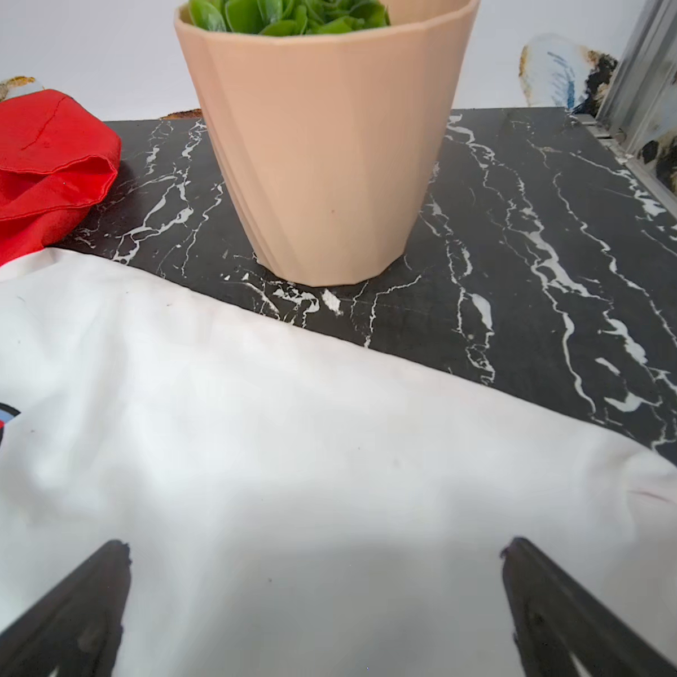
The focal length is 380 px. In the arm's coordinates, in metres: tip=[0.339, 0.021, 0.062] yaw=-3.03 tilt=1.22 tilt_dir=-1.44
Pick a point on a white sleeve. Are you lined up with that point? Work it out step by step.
White sleeve: pixel (319, 446)
Spot straight below the gripper: (325, 603)
Error right in the picture ~ -0.002 m
Error up in the picture ~ 0.053 m
Picture right, in the arm's axes = (cos(yaw), sin(yaw)) = (cos(-3.03), sin(-3.03)) = (-0.994, -0.111)
Picture up, in the arm's axes = (-sin(yaw), cos(yaw)) = (0.111, -0.994)
Move = error right * picture right + error up * picture up = -0.002 * (-0.994, -0.111) + 0.053 * (0.111, -0.994) = (0.008, -0.052) m
Target = tip + move = (0.339, 0.021) + (0.008, -0.052) = (0.347, -0.031) m
Length of the move = sqrt(0.008**2 + (-0.052)**2) = 0.053 m
Lined up (within 0.02 m)? 0.053 >= 0.02, so no
